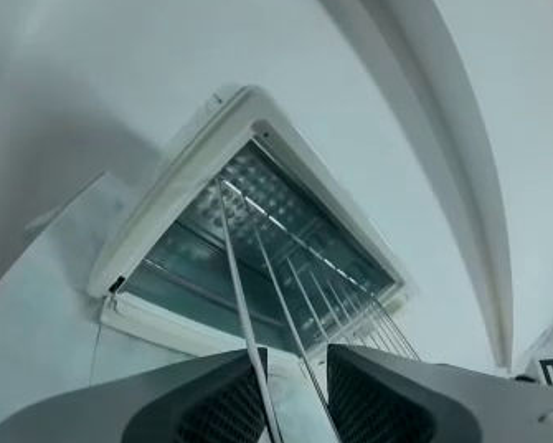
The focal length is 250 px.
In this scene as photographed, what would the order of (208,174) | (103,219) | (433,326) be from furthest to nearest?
1. (433,326)
2. (103,219)
3. (208,174)

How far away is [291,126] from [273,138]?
16 mm

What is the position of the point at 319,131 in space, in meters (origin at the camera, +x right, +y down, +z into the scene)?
(0.103, -0.222, 0.587)

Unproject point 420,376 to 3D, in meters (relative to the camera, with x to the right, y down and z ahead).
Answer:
(0.046, 0.052, 0.067)

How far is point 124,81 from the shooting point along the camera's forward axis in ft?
1.409

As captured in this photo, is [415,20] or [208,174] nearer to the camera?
[208,174]

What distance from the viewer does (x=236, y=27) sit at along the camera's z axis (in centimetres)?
44.5

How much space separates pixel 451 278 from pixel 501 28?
1.042 meters

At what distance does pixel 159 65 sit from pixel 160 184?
1.333ft

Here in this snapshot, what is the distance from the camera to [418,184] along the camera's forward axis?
2.394 ft

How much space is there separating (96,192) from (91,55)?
11.70 inches

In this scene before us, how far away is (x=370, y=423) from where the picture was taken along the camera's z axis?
72mm

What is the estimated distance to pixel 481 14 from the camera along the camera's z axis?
1.220ft

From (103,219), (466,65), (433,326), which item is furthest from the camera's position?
(433,326)

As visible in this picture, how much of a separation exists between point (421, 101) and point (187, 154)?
2.307 feet

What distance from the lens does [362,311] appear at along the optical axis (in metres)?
0.378

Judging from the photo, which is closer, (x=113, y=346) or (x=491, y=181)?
(x=113, y=346)

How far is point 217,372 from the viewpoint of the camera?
0.268 ft

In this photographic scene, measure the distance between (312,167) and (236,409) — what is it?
6.77 inches

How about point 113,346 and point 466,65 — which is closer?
point 113,346

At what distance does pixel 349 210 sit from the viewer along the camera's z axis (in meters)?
0.234

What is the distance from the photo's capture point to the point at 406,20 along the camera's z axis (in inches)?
17.85

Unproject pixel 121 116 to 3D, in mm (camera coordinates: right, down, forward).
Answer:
(-323, -214, 457)
